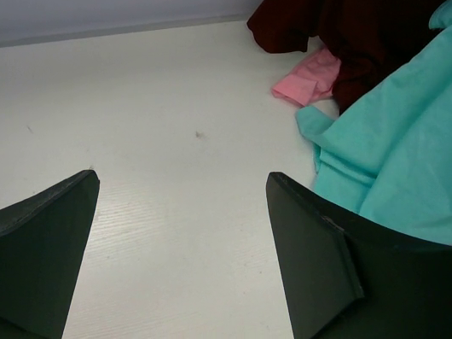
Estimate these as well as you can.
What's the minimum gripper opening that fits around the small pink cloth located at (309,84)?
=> 8.8 cm
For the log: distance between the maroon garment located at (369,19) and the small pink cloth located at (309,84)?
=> 15.9 cm
